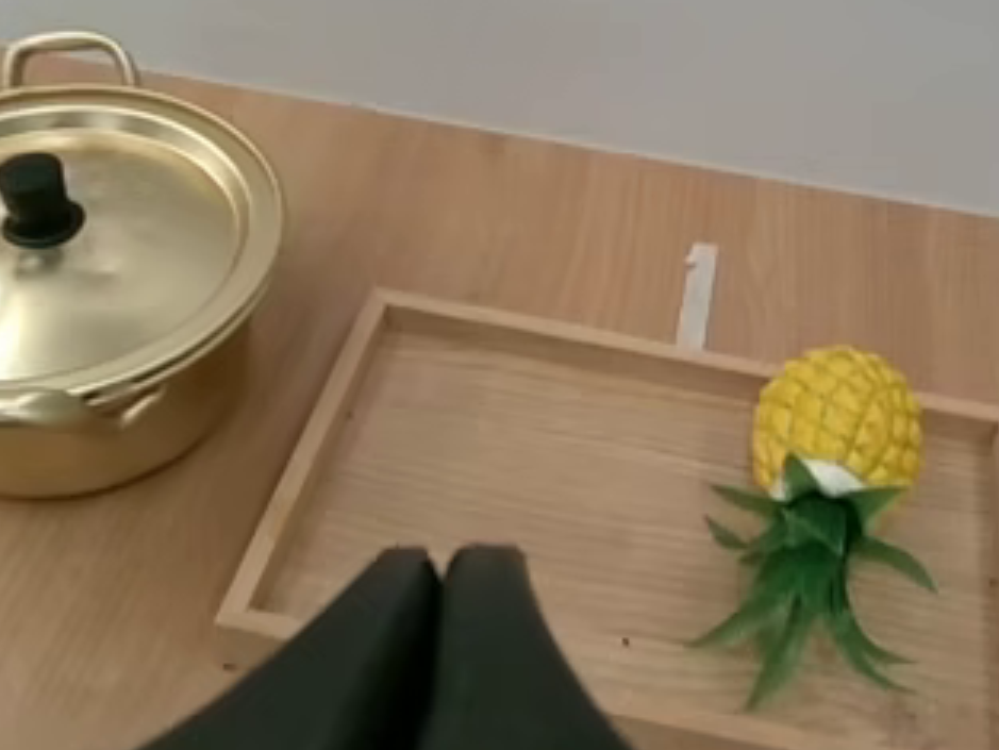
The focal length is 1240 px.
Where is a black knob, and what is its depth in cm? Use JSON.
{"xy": [46, 215], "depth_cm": 42.4}
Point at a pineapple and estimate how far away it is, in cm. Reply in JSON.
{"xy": [841, 416], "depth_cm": 41.3}
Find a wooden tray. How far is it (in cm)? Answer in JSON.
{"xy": [569, 445], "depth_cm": 46.8}
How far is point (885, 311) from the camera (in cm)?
54.9
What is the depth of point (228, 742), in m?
0.074
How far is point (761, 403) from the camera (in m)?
0.444
